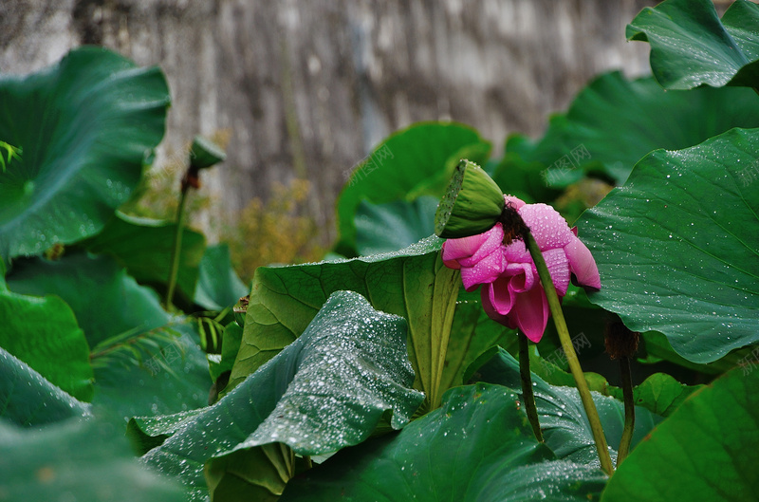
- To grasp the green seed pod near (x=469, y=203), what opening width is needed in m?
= 0.070
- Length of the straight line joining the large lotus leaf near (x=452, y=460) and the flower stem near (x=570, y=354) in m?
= 0.154
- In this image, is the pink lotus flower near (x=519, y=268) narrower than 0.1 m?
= Nope
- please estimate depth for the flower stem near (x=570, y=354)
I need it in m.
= 0.992
